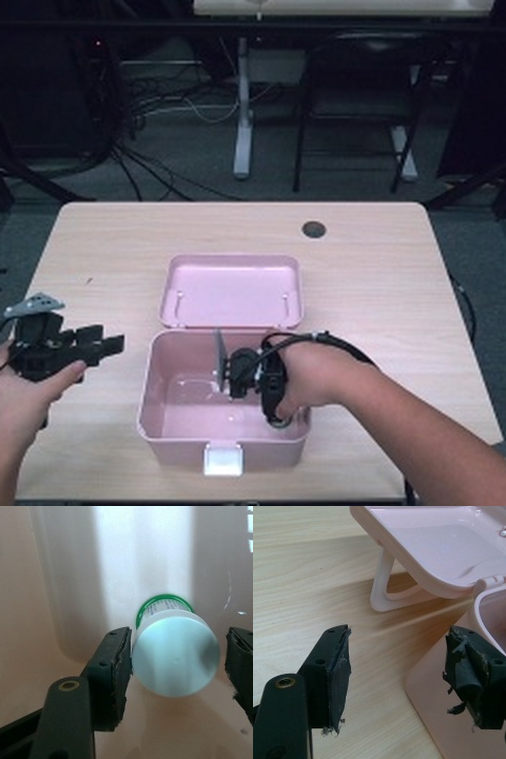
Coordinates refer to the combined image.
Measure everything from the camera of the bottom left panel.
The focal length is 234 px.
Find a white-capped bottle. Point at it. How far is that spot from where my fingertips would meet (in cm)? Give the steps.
Where the fingertips would meet: at (176, 643), depth ≈ 11.2 cm
White-capped bottle: at (175, 657), depth ≈ 8.2 cm
Forward = object depth − fingertip depth = 8.2 − 11.2 = -3.0 cm
Right of the fingertips ≈ -0.3 cm
Down from the fingertips ≈ 0.3 cm
Straight-line distance = √(forward² + right² + down²) = √((-3.0)² + (-0.3)² + 0.3²) = 3.0 cm
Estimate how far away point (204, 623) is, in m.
0.081
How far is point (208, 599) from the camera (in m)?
0.151
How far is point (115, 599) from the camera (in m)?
0.149
